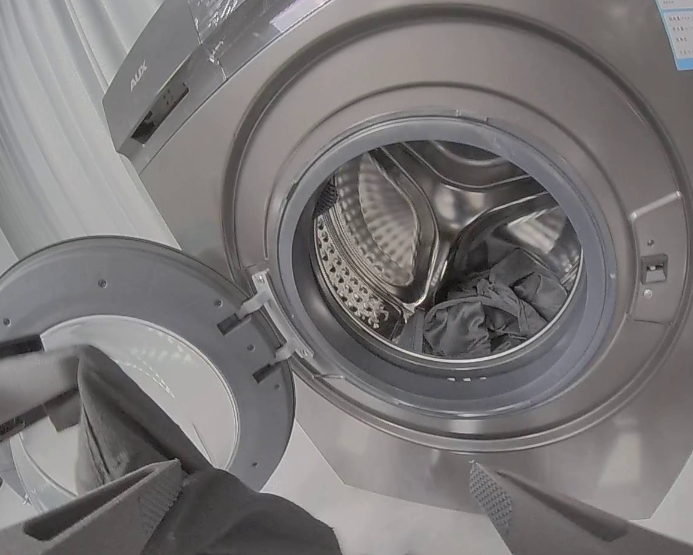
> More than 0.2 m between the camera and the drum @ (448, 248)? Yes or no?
yes
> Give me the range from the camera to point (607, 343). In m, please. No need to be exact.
About 0.23 m.
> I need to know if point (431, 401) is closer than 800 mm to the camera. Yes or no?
yes
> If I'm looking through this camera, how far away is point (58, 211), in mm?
Looks like 1494 mm.
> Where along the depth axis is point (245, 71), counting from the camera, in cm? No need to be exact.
23 cm.
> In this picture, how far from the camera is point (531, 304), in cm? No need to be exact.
Roughly 49 cm from the viewpoint.
